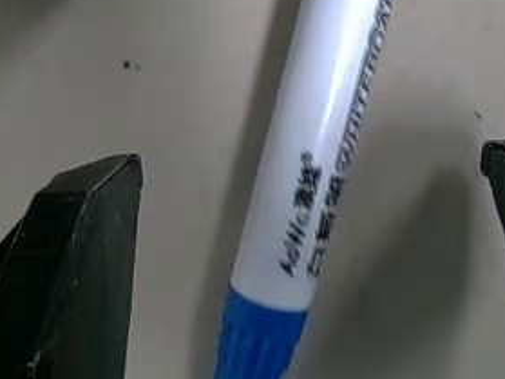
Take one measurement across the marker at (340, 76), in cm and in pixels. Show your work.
True span ≈ 1.3 cm
Edges: (286, 62), (370, 84)
Span in the image = √((370 - 286)² + (84 - 62)²) = 87 px
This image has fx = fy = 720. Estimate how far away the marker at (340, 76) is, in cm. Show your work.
Depth = focal length × true span / span in the image = 720 × 1.3 / 87 = 10.8 cm
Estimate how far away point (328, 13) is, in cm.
10.4
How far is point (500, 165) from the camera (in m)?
0.10
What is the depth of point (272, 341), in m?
0.11
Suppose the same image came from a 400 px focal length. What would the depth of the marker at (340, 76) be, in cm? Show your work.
Depth = focal length × true span / span in the image = 400 × 1.3 / 87 = 6.0 cm
